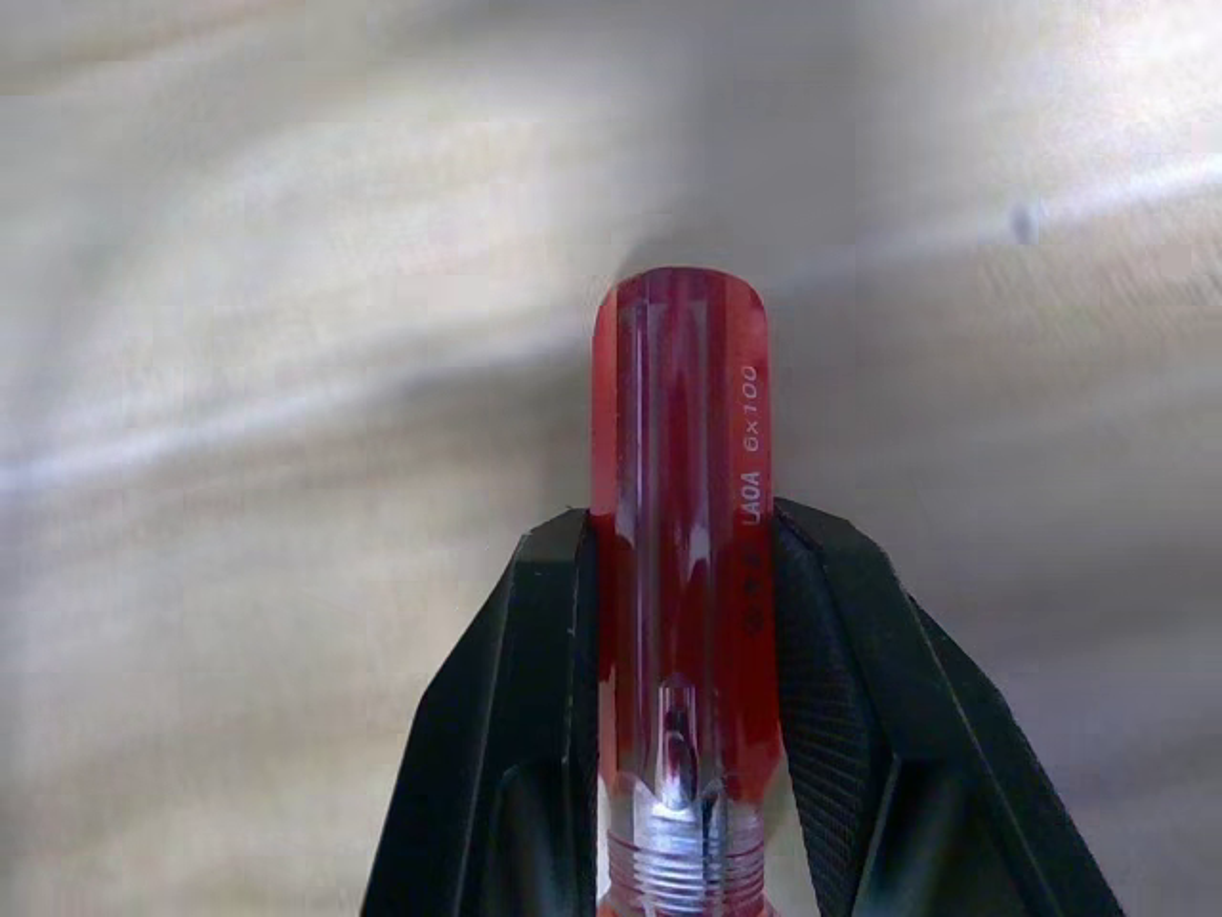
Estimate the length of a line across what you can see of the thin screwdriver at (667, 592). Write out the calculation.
True size ≈ 2.0 cm
Edge pixels: (602, 594), (771, 591)
Apparent size = √((771 - 602)² + (594 - 591)²) = 169 px
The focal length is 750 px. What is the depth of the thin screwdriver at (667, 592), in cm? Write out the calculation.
Depth = focal length × true size / apparent size = 750 × 2.0 / 169 = 8.9 cm
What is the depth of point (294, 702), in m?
0.114
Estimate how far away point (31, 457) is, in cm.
12.5
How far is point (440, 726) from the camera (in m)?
0.065
